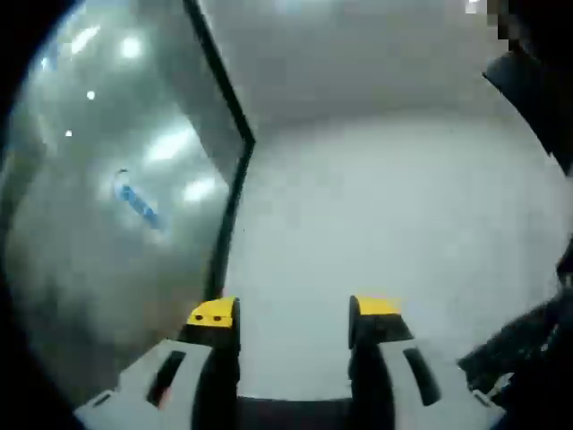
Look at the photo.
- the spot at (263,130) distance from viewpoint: 131.8 cm
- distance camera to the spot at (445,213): 61.2 cm
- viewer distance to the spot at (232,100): 105.8 cm
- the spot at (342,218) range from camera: 74.7 cm
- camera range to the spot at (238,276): 71.9 cm
